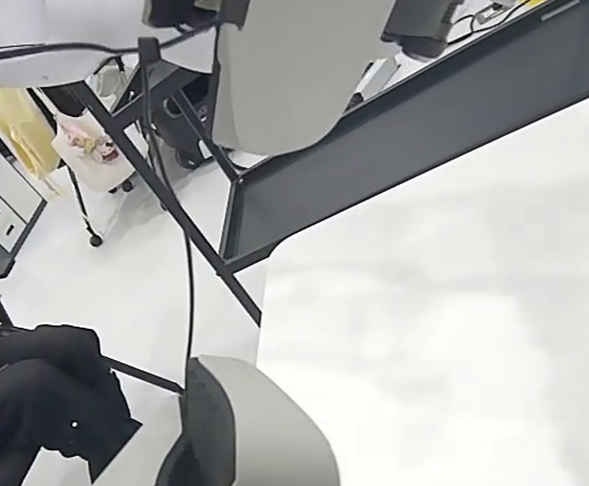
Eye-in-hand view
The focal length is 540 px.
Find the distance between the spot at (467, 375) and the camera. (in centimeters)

I'd estimate 37.1 cm.

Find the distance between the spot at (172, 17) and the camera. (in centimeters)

I'd estimate 14.9 cm.

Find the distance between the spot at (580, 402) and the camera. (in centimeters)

I'd estimate 32.7 cm.

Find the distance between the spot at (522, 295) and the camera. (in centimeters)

I'd estimate 39.8 cm.

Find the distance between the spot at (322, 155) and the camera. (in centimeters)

I'd estimate 102.4 cm.

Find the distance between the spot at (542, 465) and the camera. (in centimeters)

I'd estimate 30.9 cm.

